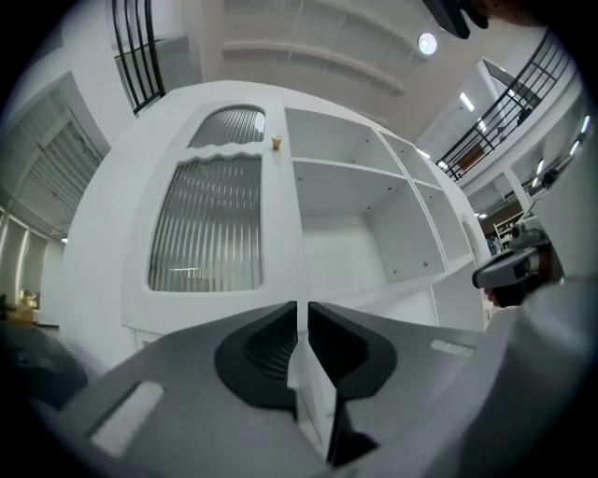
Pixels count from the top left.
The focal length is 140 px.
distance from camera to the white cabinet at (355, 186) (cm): 39.5
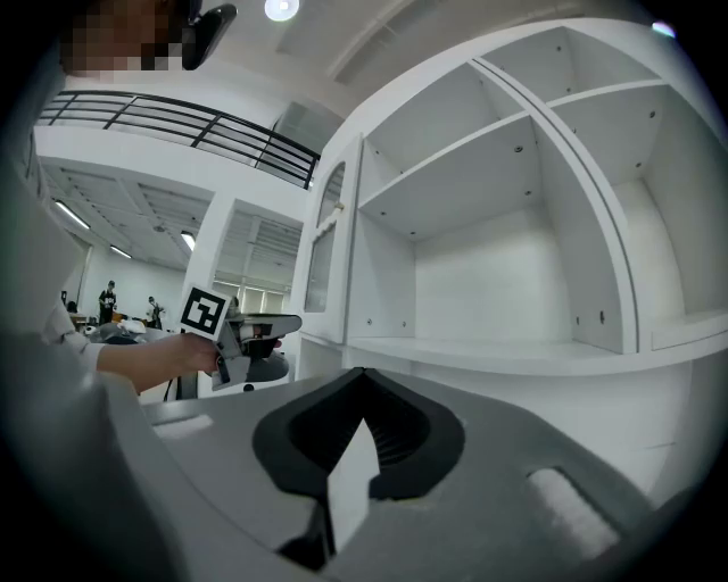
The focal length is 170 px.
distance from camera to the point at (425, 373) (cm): 43.2
